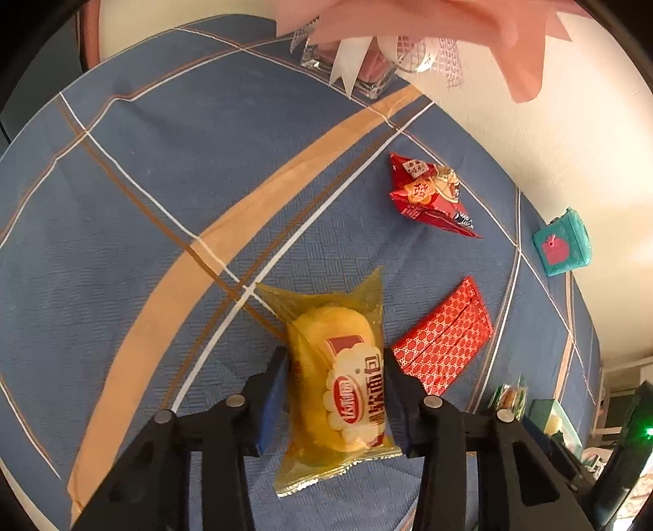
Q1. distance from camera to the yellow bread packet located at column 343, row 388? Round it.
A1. 0.10 metres

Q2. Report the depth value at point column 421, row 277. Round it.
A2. 0.18 metres

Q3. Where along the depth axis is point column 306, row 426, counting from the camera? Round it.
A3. 0.10 metres

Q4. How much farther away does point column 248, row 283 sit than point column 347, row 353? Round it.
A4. 0.04 metres

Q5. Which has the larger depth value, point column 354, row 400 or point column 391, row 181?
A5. point column 391, row 181

